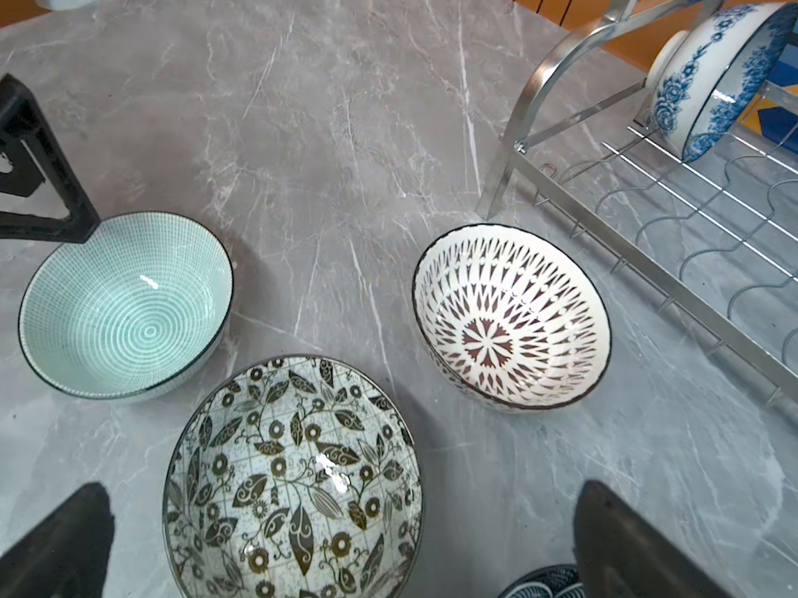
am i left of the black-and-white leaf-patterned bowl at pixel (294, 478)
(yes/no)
no

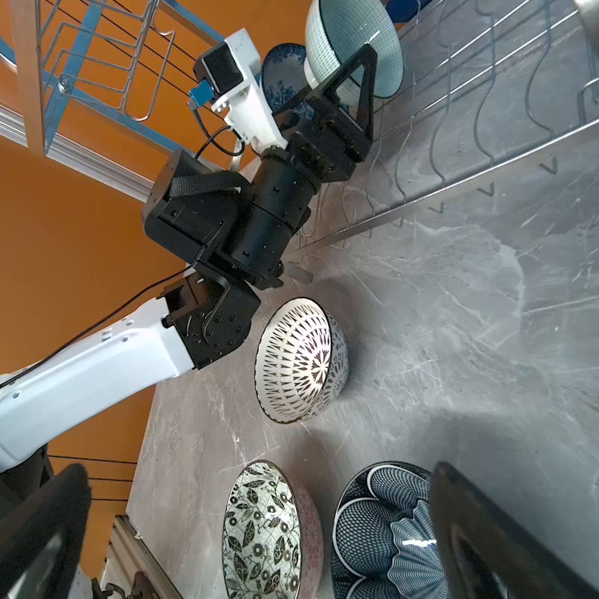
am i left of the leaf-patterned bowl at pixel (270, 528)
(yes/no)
yes

